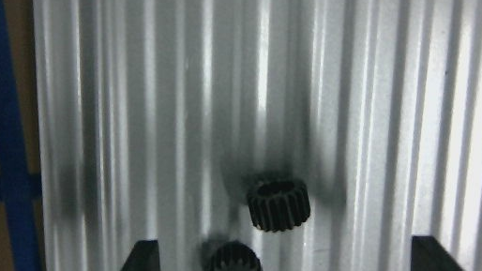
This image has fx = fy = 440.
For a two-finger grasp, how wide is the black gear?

2.2 centimetres.

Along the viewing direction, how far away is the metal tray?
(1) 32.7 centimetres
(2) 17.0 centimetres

2

